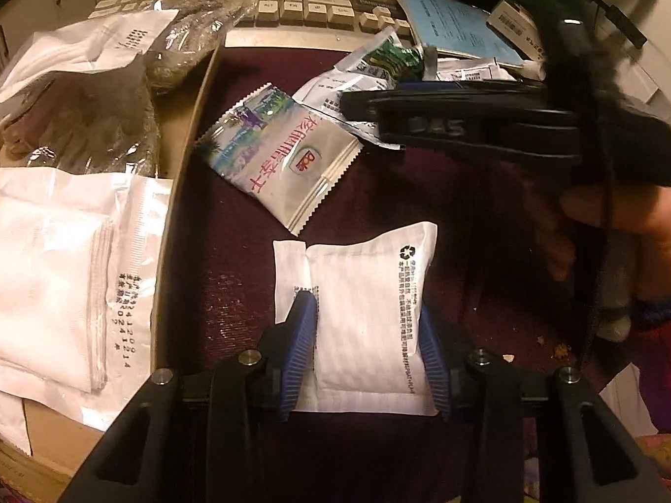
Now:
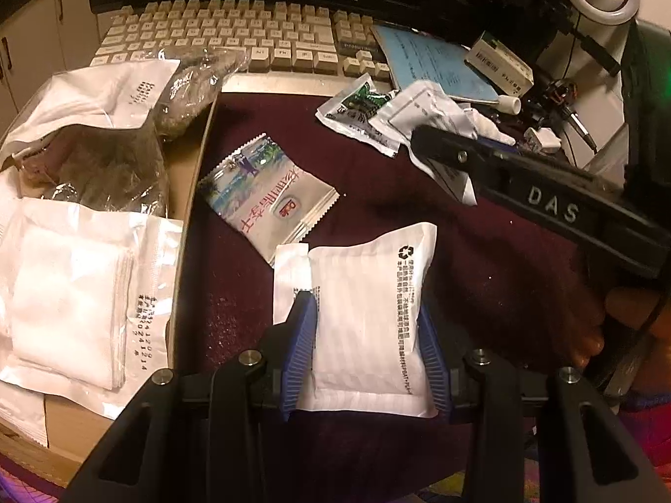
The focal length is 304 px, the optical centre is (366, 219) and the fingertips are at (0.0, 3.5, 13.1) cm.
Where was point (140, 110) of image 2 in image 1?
[127, 53]
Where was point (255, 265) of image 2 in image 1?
[265, 233]
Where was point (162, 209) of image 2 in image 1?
[151, 168]
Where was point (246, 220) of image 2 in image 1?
[256, 178]
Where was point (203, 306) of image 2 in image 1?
[201, 287]
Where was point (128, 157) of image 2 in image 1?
[113, 110]
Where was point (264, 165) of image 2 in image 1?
[273, 116]
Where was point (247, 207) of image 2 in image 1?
[255, 163]
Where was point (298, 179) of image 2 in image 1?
[316, 126]
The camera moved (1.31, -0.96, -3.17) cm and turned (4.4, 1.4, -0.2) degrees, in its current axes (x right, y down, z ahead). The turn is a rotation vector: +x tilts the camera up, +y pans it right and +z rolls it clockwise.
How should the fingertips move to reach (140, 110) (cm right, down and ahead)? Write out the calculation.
Match in image 1: (127, 53)
Lens distortion: too large to triangulate
Depth by eye: about 12.7 cm
Right of the camera: about -12.7 cm
Down from the camera: about -6.1 cm
Offset = (right, down, depth) - fingertips = (-12.7, -6.1, 12.7) - (0.0, 3.5, 13.1) = (-12.7, -9.6, -0.4) cm
Is that point where the fingertips would close? no
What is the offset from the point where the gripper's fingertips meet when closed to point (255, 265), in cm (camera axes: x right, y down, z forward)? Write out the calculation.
Match in image 1: (265, 233)
Lens distortion: small
Corrected for the turn = (265, 233) rotated by (-4.4, -1.4, 0.2) degrees = (256, 256)
Parallax in y = 256 - 265 = -9 px, too small to triangulate
Depth by eye: about 17.1 cm
Right of the camera: about -6.6 cm
Down from the camera: about 2.7 cm
Offset = (right, down, depth) - fingertips = (-6.6, 2.7, 17.1) - (0.0, 3.5, 13.1) = (-6.6, -0.8, 4.0) cm
Is that point where the fingertips would close? no
